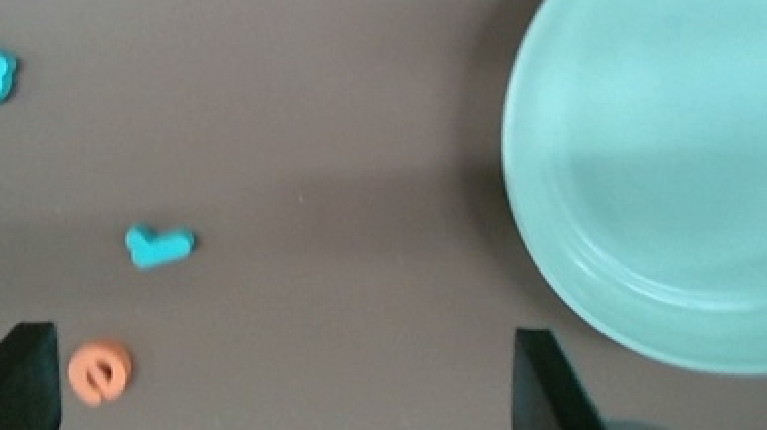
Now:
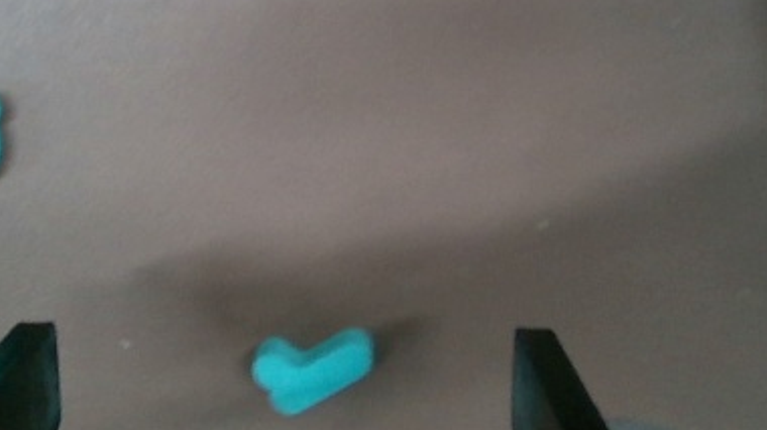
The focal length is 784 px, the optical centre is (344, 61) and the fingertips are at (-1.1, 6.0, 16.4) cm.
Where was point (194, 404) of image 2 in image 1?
[89, 251]
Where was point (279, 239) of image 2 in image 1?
[155, 169]
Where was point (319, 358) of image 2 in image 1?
[162, 240]
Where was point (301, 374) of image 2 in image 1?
[151, 247]
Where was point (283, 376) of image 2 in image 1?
[141, 246]
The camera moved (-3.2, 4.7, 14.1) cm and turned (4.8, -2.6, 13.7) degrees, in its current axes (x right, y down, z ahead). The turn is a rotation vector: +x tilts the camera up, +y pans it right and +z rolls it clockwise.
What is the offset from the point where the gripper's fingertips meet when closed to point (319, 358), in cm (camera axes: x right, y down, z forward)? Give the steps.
In image 1: (162, 240)
Lens distortion: small
Corrected for the turn = (162, 240) rotated by (-4.8, 2.6, -13.7) degrees = (251, 343)
Disparity in x = 251 - 319 = -68 px
Pixels from centre = 251 - 344 = -93 px
Depth = (focal length * move right - pixels from centre * move ahead) / disparity = (784 * (-3.2) - (-93) * 14.1) / (-68) = (-2508.8 - (-1311.3)) / (-68) = -1197.5 / (-68) = 17.6 cm
Right of the camera = (x - centre x) * depth / focal length = (319 - 344) * 17.6 / 784 = -0.6 cm
Down from the camera = (y - centre y) * depth / focal length = (358 - 61) * 17.6 / 784 = 6.7 cm
Offset = (right, down, depth) - fingertips = (-0.6, 6.7, 17.6) - (-1.1, 6.0, 16.4) = (0.5, 0.7, 1.2) cm
Would closing now pinch that exact spot? maybe
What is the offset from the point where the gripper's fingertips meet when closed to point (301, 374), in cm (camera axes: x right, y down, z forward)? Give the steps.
In image 1: (151, 247)
Lens distortion: small
Corrected for the turn = (151, 247) rotated by (-4.8, 2.6, -13.7) degrees = (242, 353)
Disparity in x = 242 - 301 = -59 px
Pixels from centre = 242 - 344 = -102 px
Depth = (focal length * move right - pixels from centre * move ahead) / disparity = (784 * (-3.2) - (-102) * 14.1) / (-59) = (-2508.8 - (-1438.2)) / (-59) = -1070.6 / (-59) = 18.1 cm
Right of the camera = (x - centre x) * depth / focal length = (301 - 344) * 18.1 / 784 = -1.0 cm
Down from the camera = (y - centre y) * depth / focal length = (374 - 61) * 18.1 / 784 = 7.2 cm
Offset = (right, down, depth) - fingertips = (-1.0, 7.2, 18.1) - (-1.1, 6.0, 16.4) = (0.1, 1.2, 1.7) cm
Would closing now pinch that exact spot? no
